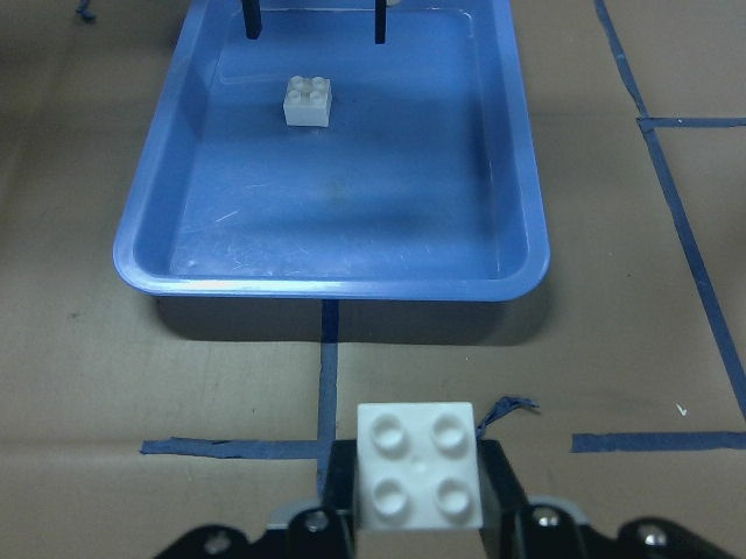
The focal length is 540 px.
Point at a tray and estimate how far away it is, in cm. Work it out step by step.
Position in the image: (405, 200)
Endpoints: (143, 150), (533, 150)
Span in the image = 533 - 143 = 390 px
Actual span: about 26.5 cm
Depth = focal length * actual span / span in the image = 540 * 26.5 / 390 = 36.7 cm
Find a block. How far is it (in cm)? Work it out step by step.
Position in the image: (417, 472)
Endpoints: (419, 403), (419, 529)
Span in the image = 529 - 403 = 126 px
Actual span: about 3.1 cm
Depth = focal length * actual span / span in the image = 540 * 3.1 / 126 = 13.3 cm
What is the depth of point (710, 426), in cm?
30.0
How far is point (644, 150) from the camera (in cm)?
40.3
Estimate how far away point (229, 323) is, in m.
0.337
